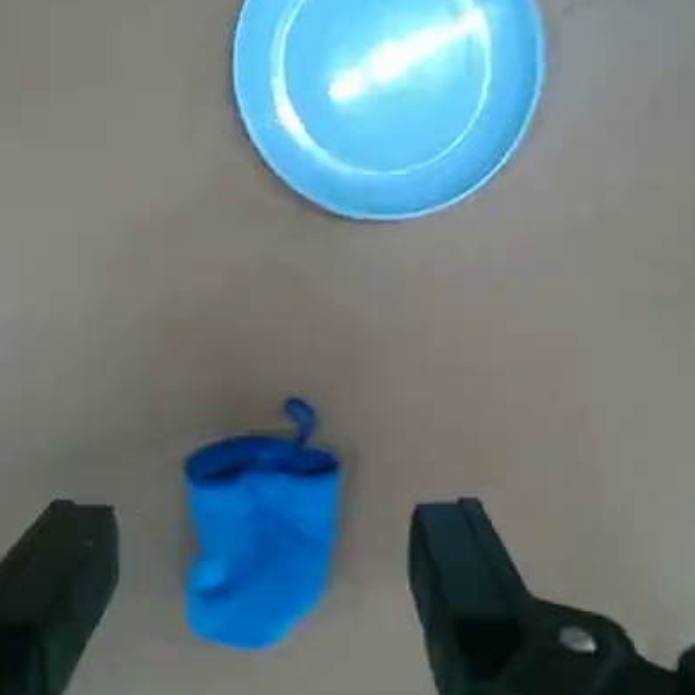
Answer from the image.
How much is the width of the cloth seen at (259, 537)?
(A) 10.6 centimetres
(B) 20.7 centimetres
(A)
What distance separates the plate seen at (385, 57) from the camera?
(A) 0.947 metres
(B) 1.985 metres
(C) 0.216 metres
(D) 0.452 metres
(D)
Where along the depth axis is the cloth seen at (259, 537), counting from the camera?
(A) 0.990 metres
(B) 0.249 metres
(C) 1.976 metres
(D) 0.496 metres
(D)
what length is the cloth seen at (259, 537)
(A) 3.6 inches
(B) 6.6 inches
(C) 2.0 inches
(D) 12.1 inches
(B)
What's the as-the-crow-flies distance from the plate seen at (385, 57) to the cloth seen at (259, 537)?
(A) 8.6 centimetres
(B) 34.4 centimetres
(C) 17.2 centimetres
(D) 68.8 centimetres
(B)
